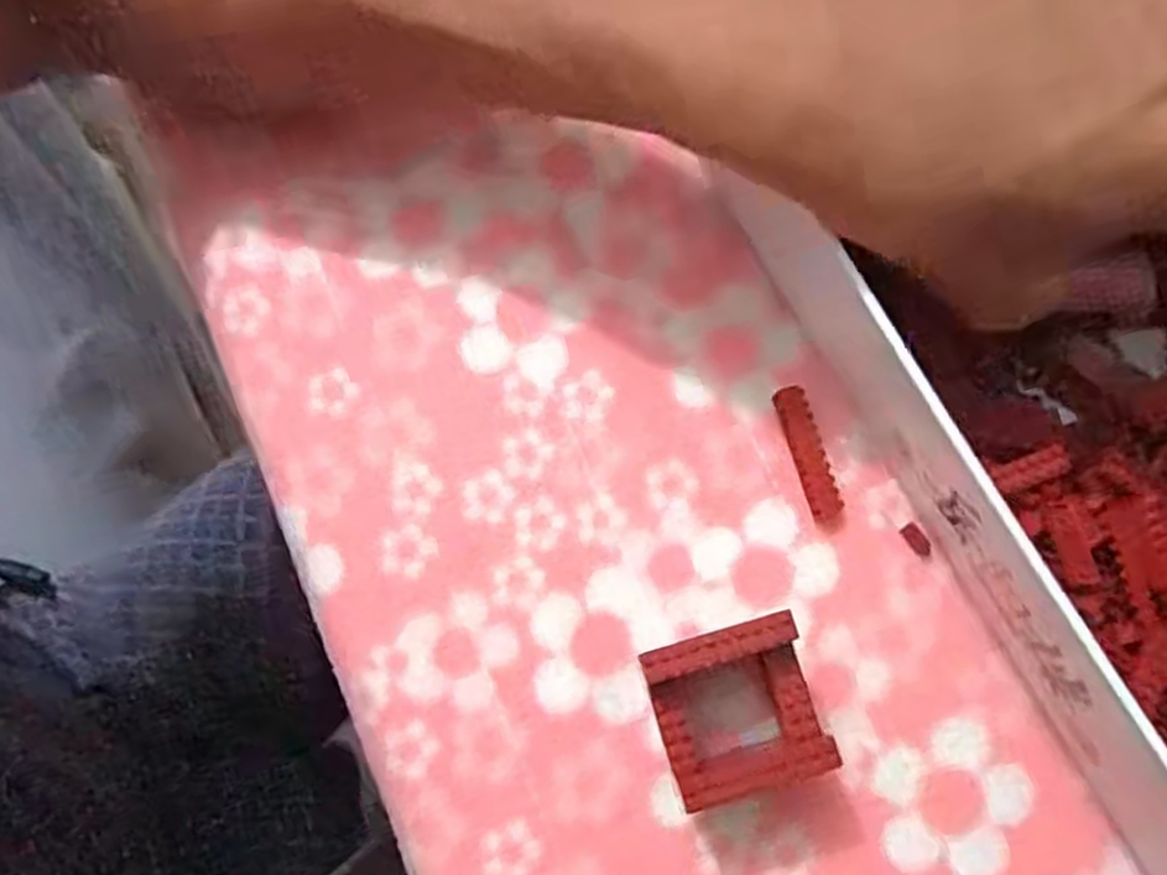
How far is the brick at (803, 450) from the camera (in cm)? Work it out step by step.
Endpoints: (784, 388), (834, 529)
Physical size ~ 4.5 cm
Size in pixels = sqrt((834 - 784)**2 + (529 - 388)**2) = 150 px
Focal length ~ 910 px
Depth = focal length * physical size / size in pixels = 910 * 4.5 / 150 = 27.3 cm
